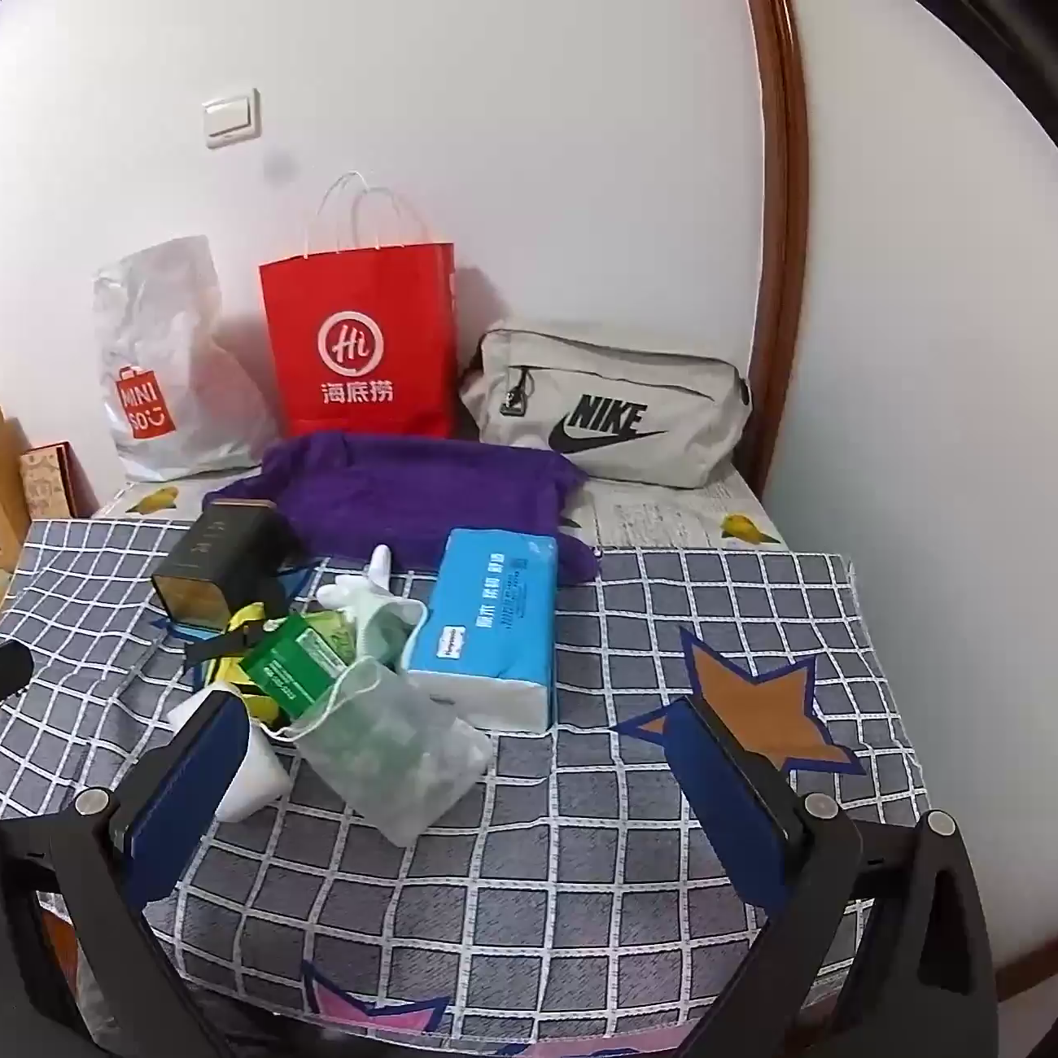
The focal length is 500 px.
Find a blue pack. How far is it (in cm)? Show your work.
Location: (479, 652)
Opposite edges: (417, 628), (552, 632)
Size in pixels = sqrt((552 - 417)^2 + (632 - 628)^2) = 135 px
Actual size ≈ 9.0 cm
Depth = focal length * actual size / size in pixels = 500 * 9.0 / 135 = 33.3 cm
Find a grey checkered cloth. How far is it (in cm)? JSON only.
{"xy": [570, 902], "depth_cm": 22.1}
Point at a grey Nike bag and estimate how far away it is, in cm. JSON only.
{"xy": [633, 409], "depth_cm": 55.6}
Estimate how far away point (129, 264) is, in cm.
42.2
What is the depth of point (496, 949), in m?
0.201
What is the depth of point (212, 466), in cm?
62.1
